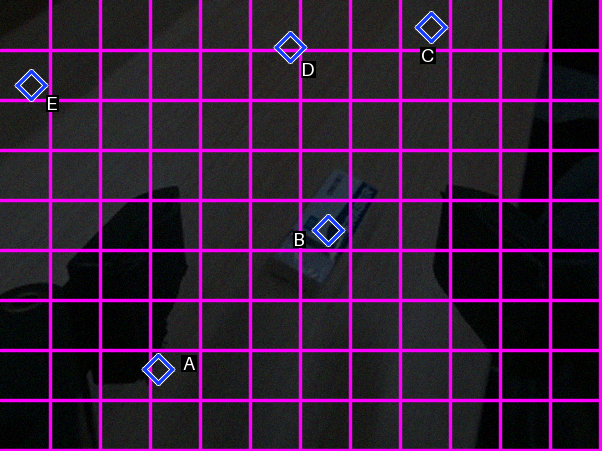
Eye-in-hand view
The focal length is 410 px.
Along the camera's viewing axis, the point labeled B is 5.0 in out.
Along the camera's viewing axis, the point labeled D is 7.7 in out.
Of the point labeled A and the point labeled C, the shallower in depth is the point labeled A.
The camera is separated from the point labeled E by 6.3 in.
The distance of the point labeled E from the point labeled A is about 5.1 in.
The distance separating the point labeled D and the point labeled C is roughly 3.3 in.
